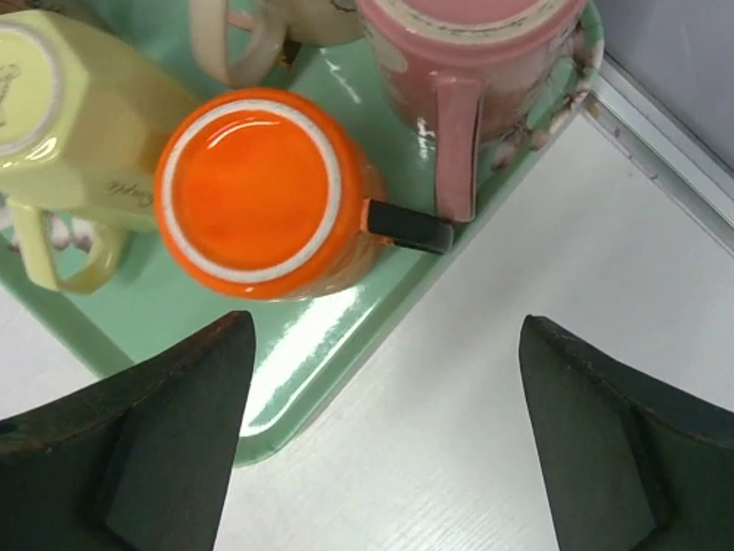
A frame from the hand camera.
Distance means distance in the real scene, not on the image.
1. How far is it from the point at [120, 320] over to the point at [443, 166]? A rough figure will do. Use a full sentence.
The point at [120, 320] and the point at [443, 166] sit about 8 inches from each other.
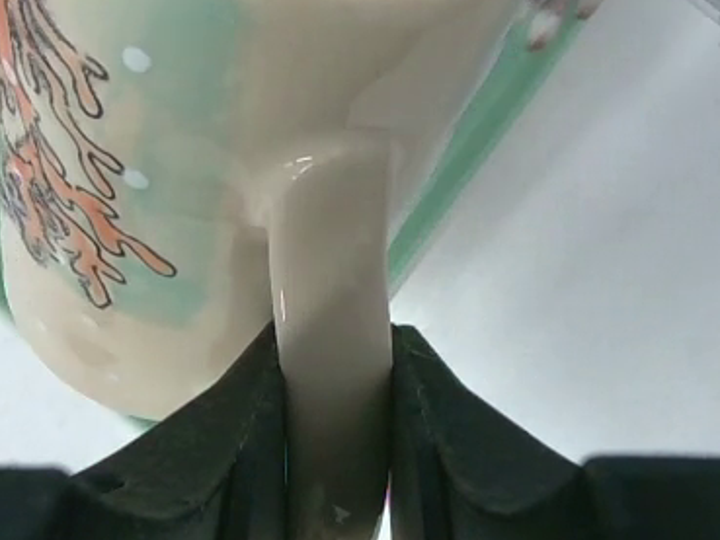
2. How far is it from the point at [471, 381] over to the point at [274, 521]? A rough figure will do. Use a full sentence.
The point at [471, 381] and the point at [274, 521] sit about 8 inches from each other.
